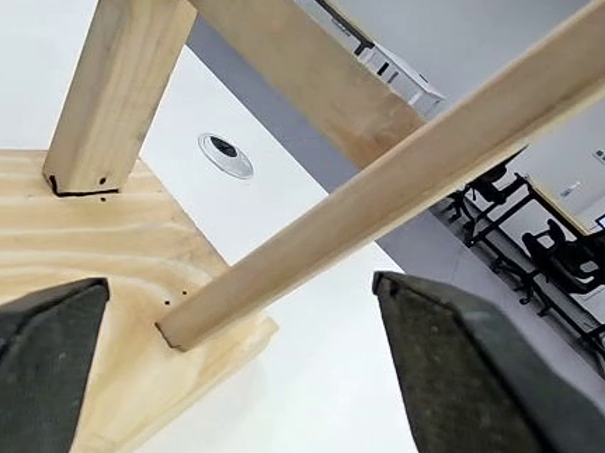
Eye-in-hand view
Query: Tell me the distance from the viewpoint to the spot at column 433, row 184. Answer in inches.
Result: 4.7 inches
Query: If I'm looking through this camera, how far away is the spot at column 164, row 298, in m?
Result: 0.191 metres
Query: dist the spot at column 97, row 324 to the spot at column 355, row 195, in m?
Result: 0.079 metres
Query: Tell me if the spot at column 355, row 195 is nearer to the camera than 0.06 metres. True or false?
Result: false
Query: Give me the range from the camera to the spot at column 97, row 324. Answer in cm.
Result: 9.1 centimetres
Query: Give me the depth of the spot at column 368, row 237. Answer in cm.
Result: 13.1 centimetres
